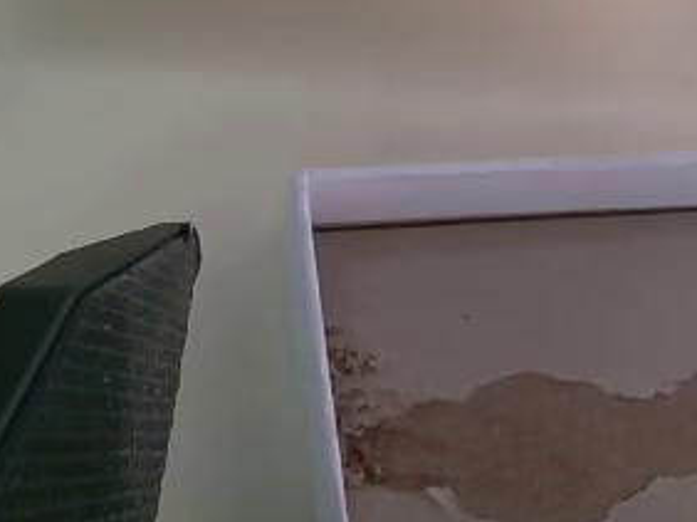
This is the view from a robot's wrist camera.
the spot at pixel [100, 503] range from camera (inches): 3.0
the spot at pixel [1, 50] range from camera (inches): 7.8
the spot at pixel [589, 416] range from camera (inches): 7.1
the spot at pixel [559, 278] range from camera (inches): 7.6
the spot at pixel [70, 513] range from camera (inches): 2.8
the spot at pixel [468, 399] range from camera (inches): 7.0
